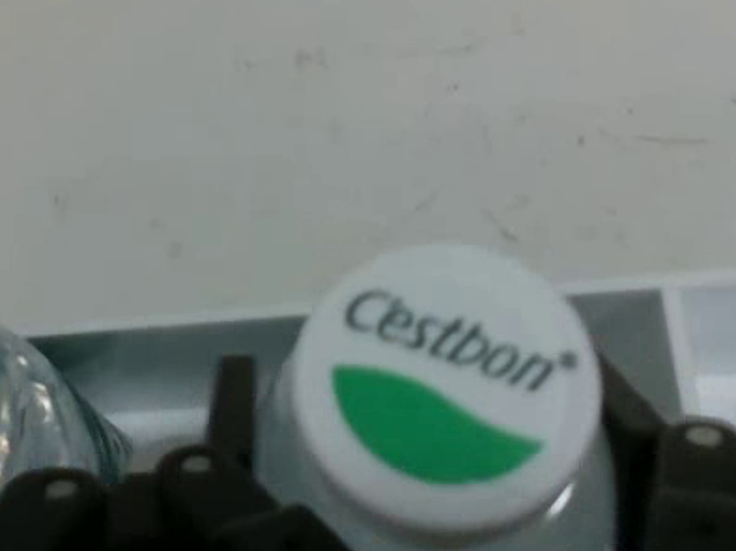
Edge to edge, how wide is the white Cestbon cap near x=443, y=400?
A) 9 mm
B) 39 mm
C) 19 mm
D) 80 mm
B
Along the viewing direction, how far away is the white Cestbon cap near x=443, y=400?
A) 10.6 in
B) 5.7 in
B
